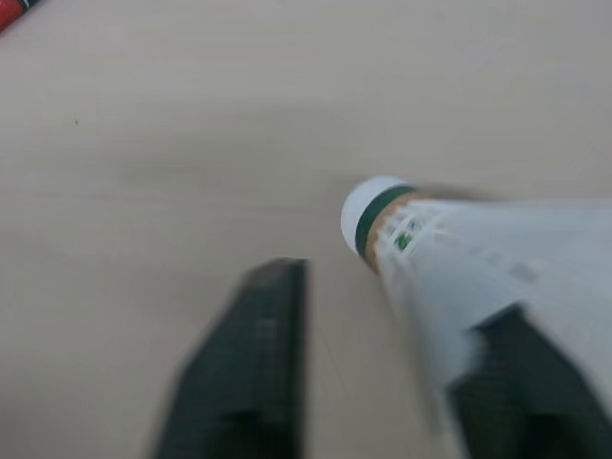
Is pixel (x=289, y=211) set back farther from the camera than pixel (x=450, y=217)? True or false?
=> true
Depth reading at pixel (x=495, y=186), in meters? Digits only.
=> 0.144
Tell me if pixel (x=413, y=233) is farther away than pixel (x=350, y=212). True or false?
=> false
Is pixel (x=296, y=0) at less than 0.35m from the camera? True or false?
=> true
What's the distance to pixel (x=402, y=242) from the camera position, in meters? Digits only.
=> 0.111
